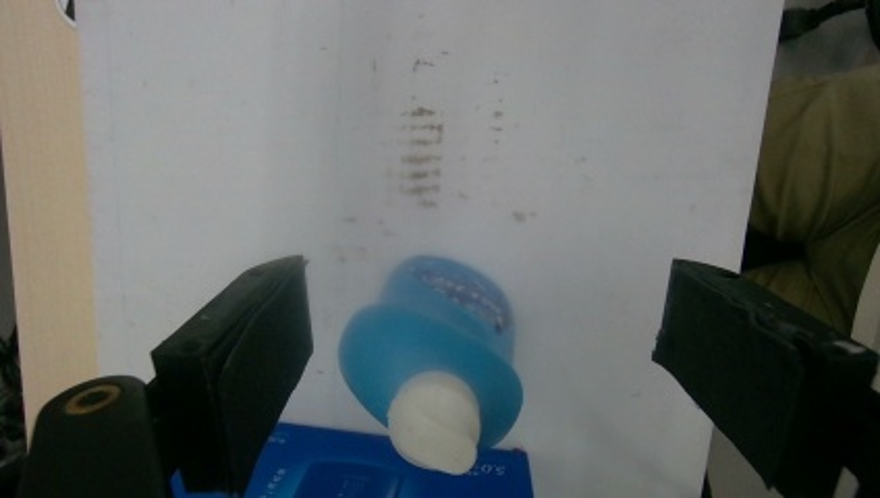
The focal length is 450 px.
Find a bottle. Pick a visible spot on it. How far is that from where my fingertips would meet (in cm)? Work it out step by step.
Where the fingertips would meet: at (478, 279), depth ~ 11.4 cm
Bottle: at (441, 347), depth ~ 18.2 cm
Ahead = object depth - fingertip depth = 18.2 - 11.4 = 6.8 cm
Right of the fingertips ~ -0.9 cm
Down from the fingertips ~ 3.2 cm
Total distance = sqrt(ahead**2 + right**2 + down**2) = sqrt(6.8**2 + (-0.9)**2 + 3.2**2) = 7.6 cm
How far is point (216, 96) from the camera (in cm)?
34.0
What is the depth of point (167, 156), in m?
0.350
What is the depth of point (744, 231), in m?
0.322
